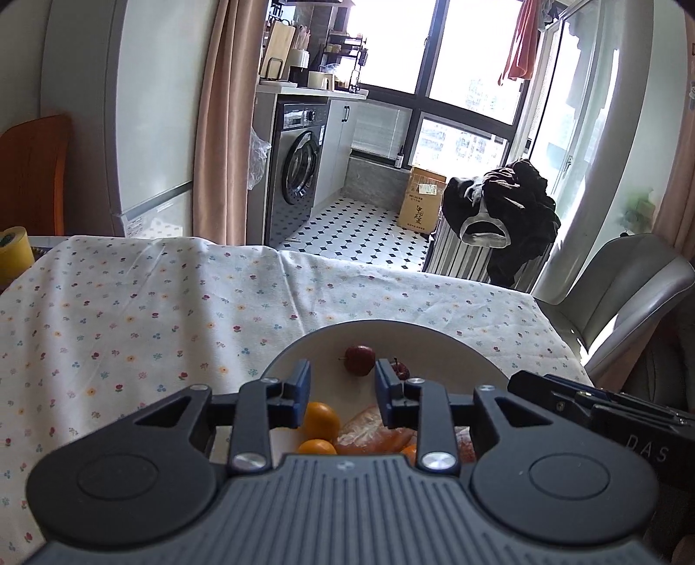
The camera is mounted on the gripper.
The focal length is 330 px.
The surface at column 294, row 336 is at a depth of 0.29 m.
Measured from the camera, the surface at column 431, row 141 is 2.40 m away.
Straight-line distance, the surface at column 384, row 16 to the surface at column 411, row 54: 0.42 m.
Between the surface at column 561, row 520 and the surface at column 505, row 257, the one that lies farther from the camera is the surface at column 505, row 257.
